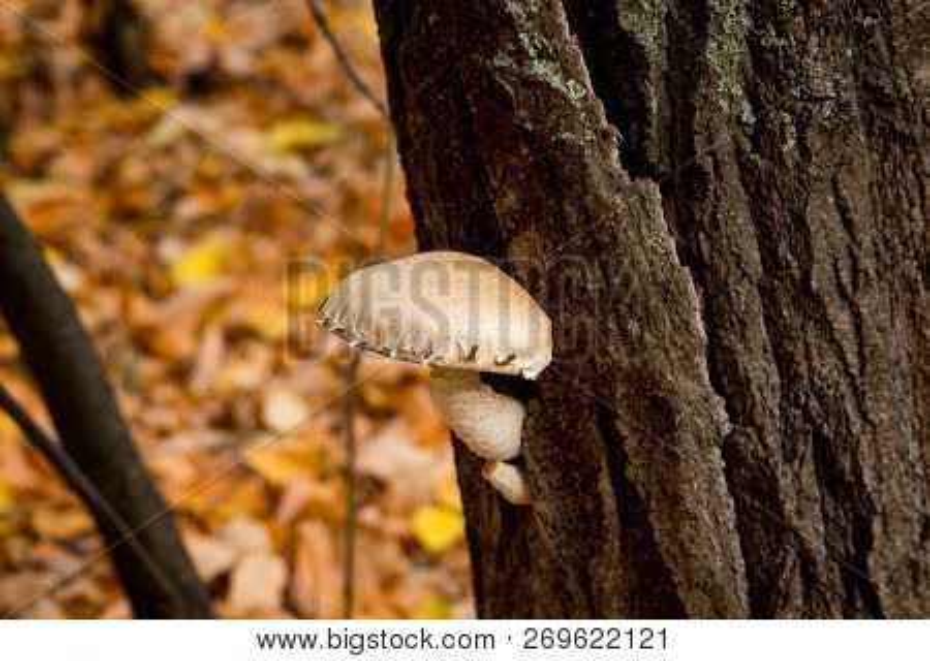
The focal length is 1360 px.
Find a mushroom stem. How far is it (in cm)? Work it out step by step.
Location: (478, 414)
Edge pixels: (432, 368), (519, 453)
Size in pixels = sqrt((519 - 432)^2 + (453 - 368)^2) = 122 px
Real size ≈ 5.1 cm
Distance from the camera = focal length * real size / size in pixels = 1360 * 5.1 / 122 = 56.9 cm
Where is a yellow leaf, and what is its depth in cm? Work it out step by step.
Location: (304, 135)
Edge pixels: (269, 137), (344, 131)
Size in pixels = sqrt((344 - 269)^2 + (137 - 131)^2) = 75 px
Real size ≈ 8.2 cm
Distance from the camera = focal length * real size / size in pixels = 1360 * 8.2 / 75 = 148.7 cm
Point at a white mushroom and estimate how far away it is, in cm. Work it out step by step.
Location: (453, 341)
Edge pixels: (381, 265), (528, 500)
Size in pixels = sqrt((528 - 381)^2 + (500 - 265)^2) = 277 px
Real size ≈ 11.0 cm
Distance from the camera = focal length * real size / size in pixels = 1360 * 11.0 / 277 = 54.0 cm
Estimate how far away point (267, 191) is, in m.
1.379
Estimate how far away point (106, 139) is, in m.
1.550
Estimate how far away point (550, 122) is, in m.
0.520
